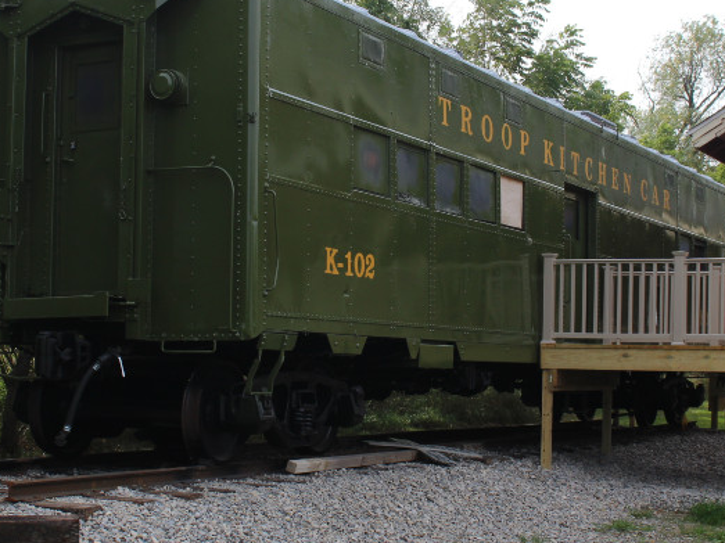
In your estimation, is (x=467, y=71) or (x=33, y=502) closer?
(x=33, y=502)

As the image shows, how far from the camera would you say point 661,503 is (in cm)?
995

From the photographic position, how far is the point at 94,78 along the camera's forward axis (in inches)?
385

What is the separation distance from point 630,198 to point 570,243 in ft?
8.35

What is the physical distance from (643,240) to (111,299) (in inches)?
404

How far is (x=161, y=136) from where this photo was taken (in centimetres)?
947

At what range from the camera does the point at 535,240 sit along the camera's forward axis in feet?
46.0

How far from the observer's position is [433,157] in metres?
11.9

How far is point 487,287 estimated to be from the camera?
12.8 metres

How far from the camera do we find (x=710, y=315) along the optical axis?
1166cm

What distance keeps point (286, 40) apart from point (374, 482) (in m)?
3.51

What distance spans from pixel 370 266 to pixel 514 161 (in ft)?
11.4

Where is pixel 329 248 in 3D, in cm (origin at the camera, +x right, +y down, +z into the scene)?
(-27, -19, 1012)

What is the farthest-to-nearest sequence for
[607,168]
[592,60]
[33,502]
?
1. [592,60]
2. [607,168]
3. [33,502]

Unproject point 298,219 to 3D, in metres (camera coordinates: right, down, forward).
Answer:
(-0.50, -0.41, 9.75)

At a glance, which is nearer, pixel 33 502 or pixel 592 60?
pixel 33 502

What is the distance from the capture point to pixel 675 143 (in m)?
48.6

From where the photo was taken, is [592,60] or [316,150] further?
[592,60]

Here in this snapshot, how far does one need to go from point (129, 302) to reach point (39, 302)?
73 centimetres

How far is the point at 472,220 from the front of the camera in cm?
1250

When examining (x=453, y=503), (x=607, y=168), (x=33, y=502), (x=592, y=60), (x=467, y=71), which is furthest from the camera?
(x=592, y=60)

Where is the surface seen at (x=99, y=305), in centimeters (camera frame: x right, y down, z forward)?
(-199, 26, 932)

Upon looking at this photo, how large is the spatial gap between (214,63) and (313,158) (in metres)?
1.15
